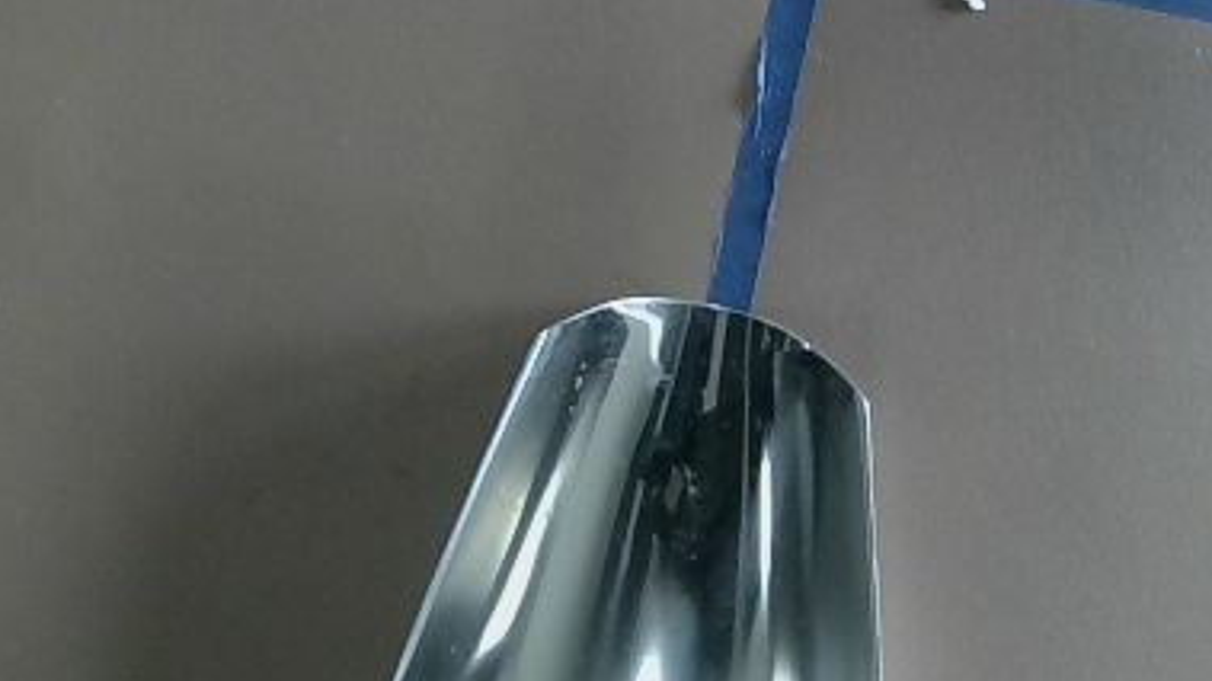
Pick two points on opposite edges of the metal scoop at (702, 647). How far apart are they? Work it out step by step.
True span ≈ 9.4 cm
Endpoints: (407, 647), (877, 647)
Span in pixels = 877 − 407 = 470 px
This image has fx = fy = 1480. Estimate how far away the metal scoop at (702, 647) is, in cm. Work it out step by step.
Distance = focal length × true span / span in pixels = 1480 × 9.4 / 470 = 29.6 cm
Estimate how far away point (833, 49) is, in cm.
32.8
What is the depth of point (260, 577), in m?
0.320
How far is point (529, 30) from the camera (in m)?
0.328
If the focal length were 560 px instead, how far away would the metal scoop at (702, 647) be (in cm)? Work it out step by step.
Distance = focal length × true span / span in pixels = 560 × 9.4 / 470 = 11.2 cm
